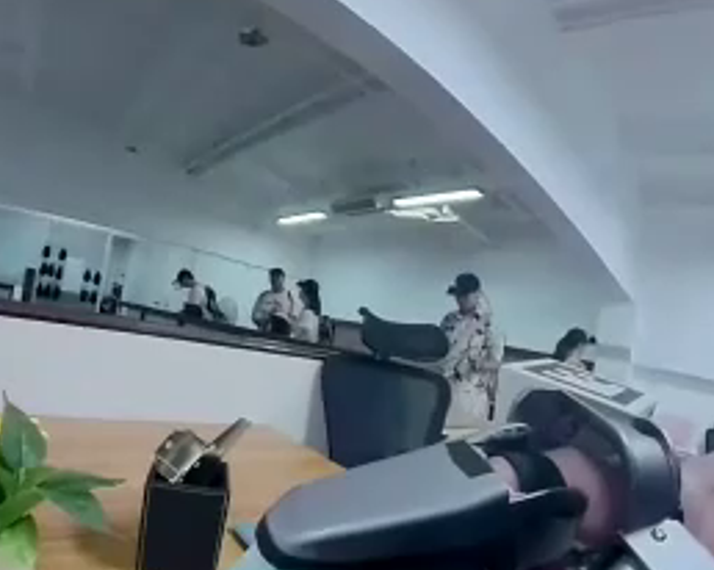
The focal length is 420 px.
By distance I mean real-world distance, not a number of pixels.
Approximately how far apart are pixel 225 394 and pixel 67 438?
0.433 meters

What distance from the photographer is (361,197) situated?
212.42 inches

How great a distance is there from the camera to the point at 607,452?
0.426ft

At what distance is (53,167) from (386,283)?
422.8cm

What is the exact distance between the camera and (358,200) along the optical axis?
5359mm

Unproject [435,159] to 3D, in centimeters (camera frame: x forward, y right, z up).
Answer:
(452.4, 84.1, 134.9)

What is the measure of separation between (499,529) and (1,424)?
0.362m

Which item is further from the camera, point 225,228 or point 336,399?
point 225,228

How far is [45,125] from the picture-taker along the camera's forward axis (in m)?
3.995

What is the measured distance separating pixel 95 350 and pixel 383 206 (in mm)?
4630

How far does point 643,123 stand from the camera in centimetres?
306.3

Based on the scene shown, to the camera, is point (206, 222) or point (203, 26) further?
point (206, 222)

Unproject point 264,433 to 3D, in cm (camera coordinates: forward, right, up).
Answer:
(102.7, -24.2, -38.6)

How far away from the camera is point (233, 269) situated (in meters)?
5.183

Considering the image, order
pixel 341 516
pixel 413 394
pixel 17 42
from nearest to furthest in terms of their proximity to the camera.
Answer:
pixel 341 516 → pixel 413 394 → pixel 17 42

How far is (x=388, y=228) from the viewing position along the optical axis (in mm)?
5577

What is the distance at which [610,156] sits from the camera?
3.416m

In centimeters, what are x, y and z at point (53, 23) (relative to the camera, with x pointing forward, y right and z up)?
(269.0, -228.4, 222.8)

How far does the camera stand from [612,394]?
17.2cm

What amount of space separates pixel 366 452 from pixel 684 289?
415.7 cm

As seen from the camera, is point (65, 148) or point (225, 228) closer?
point (65, 148)

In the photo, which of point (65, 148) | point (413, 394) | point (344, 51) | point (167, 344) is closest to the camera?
point (167, 344)

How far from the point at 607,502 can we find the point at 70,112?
5.598m
